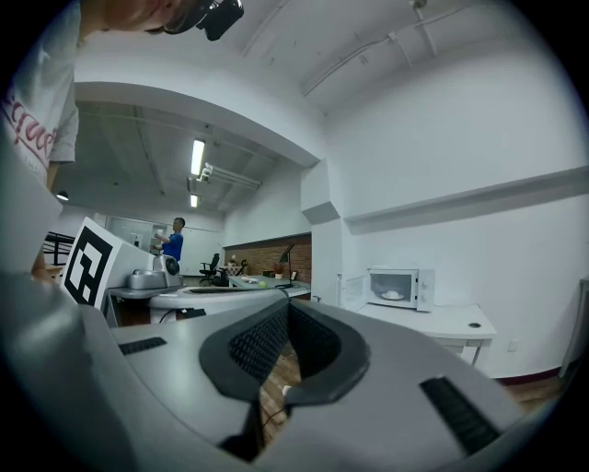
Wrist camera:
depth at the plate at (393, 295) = 30.4 in
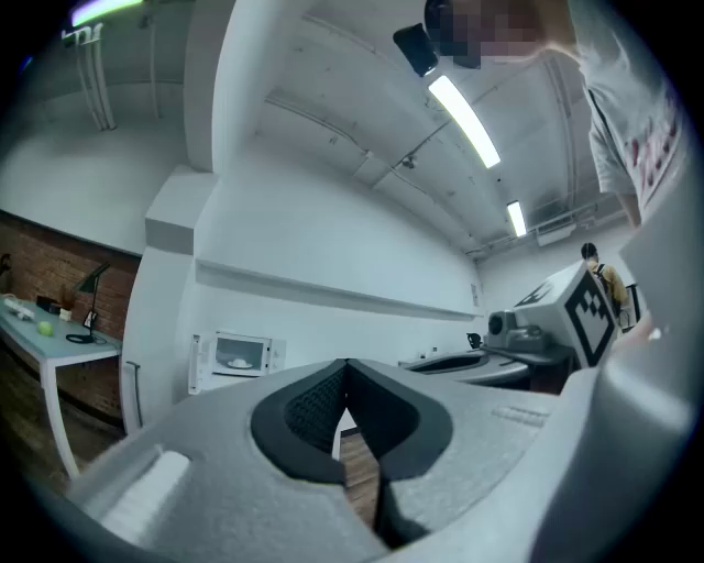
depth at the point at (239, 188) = 48.6 in
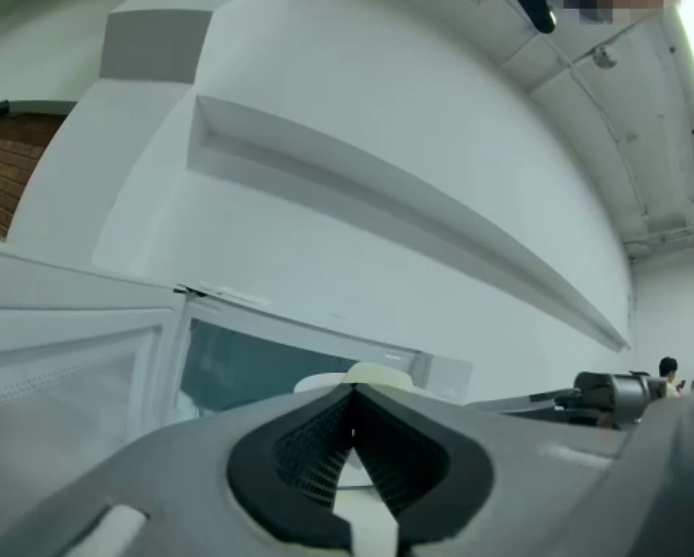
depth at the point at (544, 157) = 39.5 in
